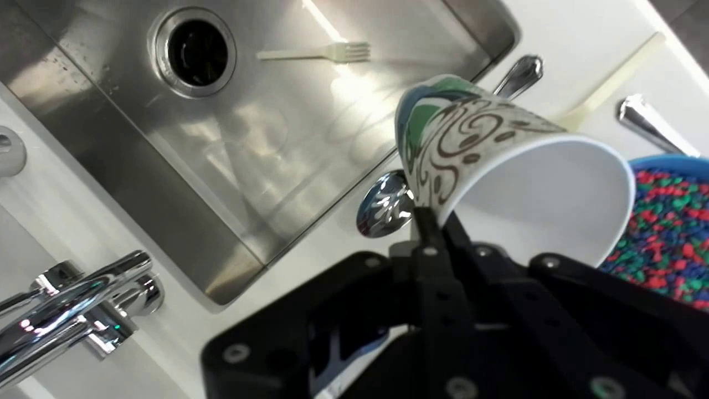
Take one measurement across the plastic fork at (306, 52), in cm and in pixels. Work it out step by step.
True size ≈ 15.4 cm
Opposite edges: (256, 54), (369, 51)
Size in the image = sqrt((369 - 256)^2 + (54 - 51)^2) = 113 px
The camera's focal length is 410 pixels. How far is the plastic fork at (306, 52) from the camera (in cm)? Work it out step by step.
Depth = focal length * true size / size in the image = 410 * 15.4 / 113 = 55.9 cm
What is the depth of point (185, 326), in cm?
45.1
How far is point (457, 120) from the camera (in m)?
0.175
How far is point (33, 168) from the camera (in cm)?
43.2
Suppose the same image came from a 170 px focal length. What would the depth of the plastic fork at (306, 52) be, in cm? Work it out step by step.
Depth = focal length * true size / size in the image = 170 * 15.4 / 113 = 23.2 cm
